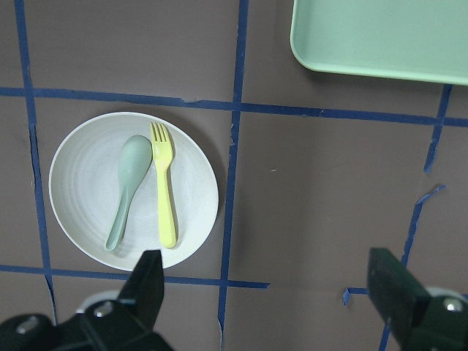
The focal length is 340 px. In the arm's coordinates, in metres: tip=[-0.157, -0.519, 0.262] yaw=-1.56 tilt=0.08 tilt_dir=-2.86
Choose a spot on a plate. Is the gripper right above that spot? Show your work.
Plate: pixel (83, 182)
Spot straight below the gripper: (249, 147)
Gap right in the image ≈ -0.202 m
Gap up in the image ≈ -0.039 m
Image right, in the arm's axes = (cos(yaw), sin(yaw)) = (cos(-1.56), sin(-1.56)) = (0.011, -1.000)
Image up, in the arm's axes = (-sin(yaw), cos(yaw)) = (1.000, 0.011)
Move = gap right · image right + gap up · image up = -0.202 · (0.011, -1.000) + (-0.039) · (1.000, 0.011) = (-0.041, 0.202) m
New position = tip + move = (-0.157, -0.519) + (-0.041, 0.202) = (-0.198, -0.317) m
Distance to move = √((-0.041)² + 0.202²) = 0.206 m
Lined up (within 0.02 m)? 0.206 ≥ 0.02, so no
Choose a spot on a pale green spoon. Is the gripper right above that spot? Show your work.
Pale green spoon: pixel (137, 153)
Spot straight below the gripper: (249, 147)
Gap right in the image ≈ -0.132 m
Gap up in the image ≈ -0.003 m
Image right, in the arm's axes = (cos(yaw), sin(yaw)) = (cos(-1.56), sin(-1.56)) = (0.011, -1.000)
Image up, in the arm's axes = (-sin(yaw), cos(yaw)) = (1.000, 0.011)
Move = gap right · image right + gap up · image up = -0.132 · (0.011, -1.000) + (-0.003) · (1.000, 0.011) = (-0.004, 0.132) m
New position = tip + move = (-0.157, -0.519) + (-0.004, 0.132) = (-0.161, -0.387) m
Distance to move = √((-0.004)² + 0.132²) = 0.132 m
Lined up (within 0.02 m)? 0.132 ≥ 0.02, so no
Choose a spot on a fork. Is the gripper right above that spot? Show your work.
Fork: pixel (163, 156)
Spot straight below the gripper: (249, 147)
Gap right in the image ≈ -0.102 m
Gap up in the image ≈ -0.008 m
Image right, in the arm's axes = (cos(yaw), sin(yaw)) = (cos(-1.56), sin(-1.56)) = (0.011, -1.000)
Image up, in the arm's axes = (-sin(yaw), cos(yaw)) = (1.000, 0.011)
Move = gap right · image right + gap up · image up = -0.102 · (0.011, -1.000) + (-0.008) · (1.000, 0.011) = (-0.009, 0.102) m
New position = tip + move = (-0.157, -0.519) + (-0.009, 0.102) = (-0.166, -0.417) m
Distance to move = √((-0.009)² + 0.102²) = 0.102 m
Lined up (within 0.02 m)? 0.102 ≥ 0.02, so no
